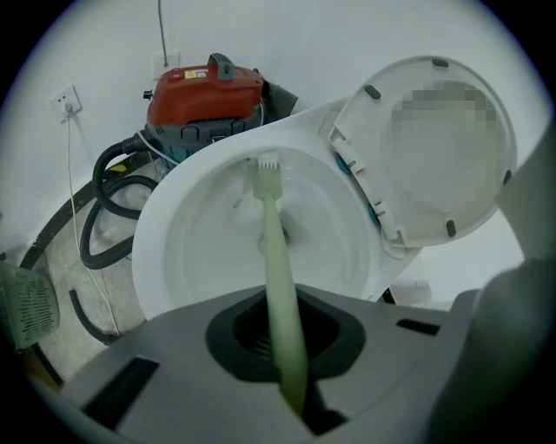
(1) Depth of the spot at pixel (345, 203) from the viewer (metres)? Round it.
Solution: 0.29 m
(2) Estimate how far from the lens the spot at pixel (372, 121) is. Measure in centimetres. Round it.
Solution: 19 cm
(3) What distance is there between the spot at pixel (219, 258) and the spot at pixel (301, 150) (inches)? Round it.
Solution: 10 in
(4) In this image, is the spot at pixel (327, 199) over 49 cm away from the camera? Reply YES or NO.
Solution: NO
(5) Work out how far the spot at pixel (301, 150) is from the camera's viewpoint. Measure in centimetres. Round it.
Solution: 24 cm
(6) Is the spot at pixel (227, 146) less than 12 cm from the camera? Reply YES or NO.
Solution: NO
